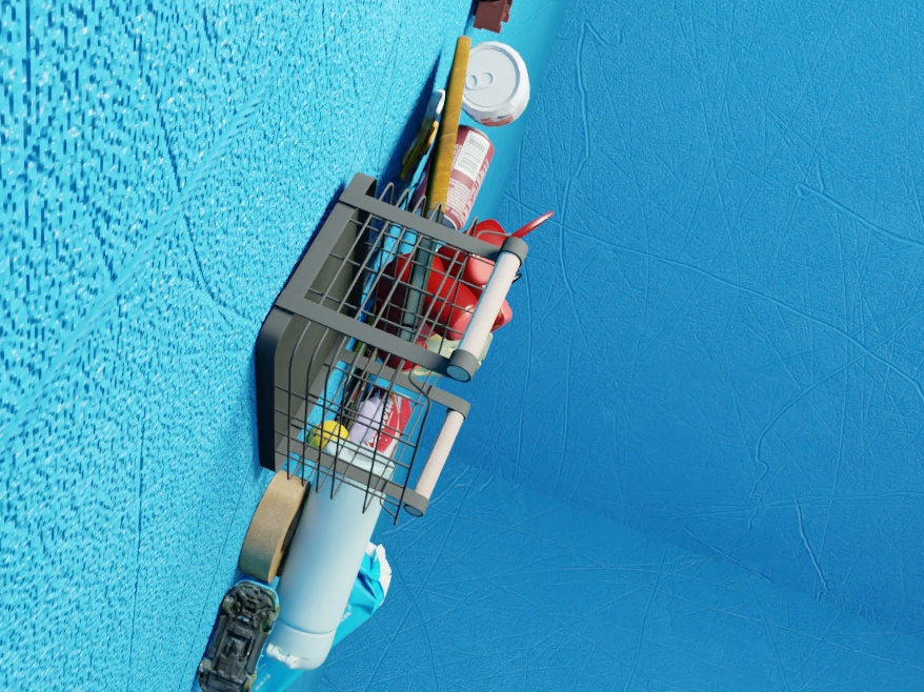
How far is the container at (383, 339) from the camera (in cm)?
70.5
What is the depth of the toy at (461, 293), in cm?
101.9
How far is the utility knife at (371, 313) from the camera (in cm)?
104.7
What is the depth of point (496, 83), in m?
0.989
